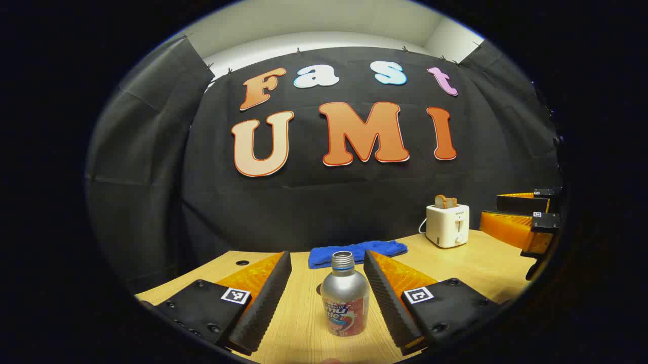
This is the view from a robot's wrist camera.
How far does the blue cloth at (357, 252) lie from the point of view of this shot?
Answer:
Approx. 19.7 in
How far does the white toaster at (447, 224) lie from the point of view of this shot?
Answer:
Approx. 16.6 in
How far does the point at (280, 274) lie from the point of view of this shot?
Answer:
Approx. 4.2 in
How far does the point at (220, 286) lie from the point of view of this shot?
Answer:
Approx. 2.5 in
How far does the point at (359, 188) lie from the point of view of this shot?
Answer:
Approx. 24.9 in
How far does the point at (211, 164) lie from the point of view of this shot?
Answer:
Approx. 25.7 in
